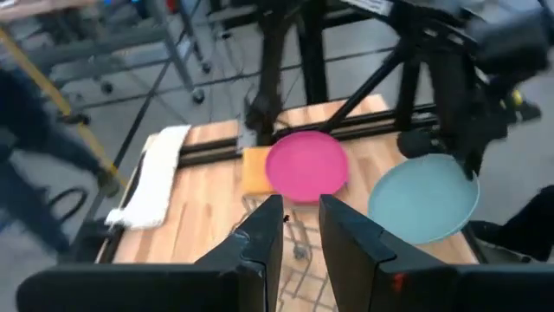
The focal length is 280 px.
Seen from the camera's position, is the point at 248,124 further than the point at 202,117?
No

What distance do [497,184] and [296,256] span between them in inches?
52.79

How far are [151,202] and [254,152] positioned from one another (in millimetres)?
287

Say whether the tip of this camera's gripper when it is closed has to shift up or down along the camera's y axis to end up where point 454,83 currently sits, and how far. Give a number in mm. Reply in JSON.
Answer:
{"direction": "up", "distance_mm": 122}

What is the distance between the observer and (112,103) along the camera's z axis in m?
3.151

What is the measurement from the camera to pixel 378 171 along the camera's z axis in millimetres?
674

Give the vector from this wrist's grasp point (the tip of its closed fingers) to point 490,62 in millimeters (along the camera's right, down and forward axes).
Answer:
(252, -139, 235)

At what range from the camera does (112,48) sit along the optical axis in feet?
7.746

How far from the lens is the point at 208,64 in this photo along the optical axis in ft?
10.902

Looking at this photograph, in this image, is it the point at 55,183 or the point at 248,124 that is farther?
the point at 55,183

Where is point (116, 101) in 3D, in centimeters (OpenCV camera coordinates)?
(-186.4, -65.5, 318.0)

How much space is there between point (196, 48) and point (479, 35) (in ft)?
10.763

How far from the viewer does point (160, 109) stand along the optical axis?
2860 millimetres

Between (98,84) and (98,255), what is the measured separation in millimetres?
3669

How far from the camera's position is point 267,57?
1.764ft

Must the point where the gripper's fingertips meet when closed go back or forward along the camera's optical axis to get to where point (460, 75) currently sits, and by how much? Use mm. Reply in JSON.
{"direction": "forward", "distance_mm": 261}

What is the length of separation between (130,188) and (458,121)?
0.773m

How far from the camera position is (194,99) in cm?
284.5

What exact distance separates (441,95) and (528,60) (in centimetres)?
9.7

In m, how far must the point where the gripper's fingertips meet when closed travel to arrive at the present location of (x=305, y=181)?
0.568

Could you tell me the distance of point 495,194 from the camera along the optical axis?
133.9 centimetres

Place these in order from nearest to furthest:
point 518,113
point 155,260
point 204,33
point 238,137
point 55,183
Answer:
point 518,113
point 155,260
point 238,137
point 55,183
point 204,33

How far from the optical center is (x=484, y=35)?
342 mm

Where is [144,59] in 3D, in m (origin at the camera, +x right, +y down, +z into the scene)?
(-1.396, -1.035, 2.889)

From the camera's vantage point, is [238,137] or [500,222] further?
[500,222]

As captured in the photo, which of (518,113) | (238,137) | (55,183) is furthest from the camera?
(55,183)

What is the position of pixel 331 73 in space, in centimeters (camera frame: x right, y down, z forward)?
(51.3, -84.1, 274.3)
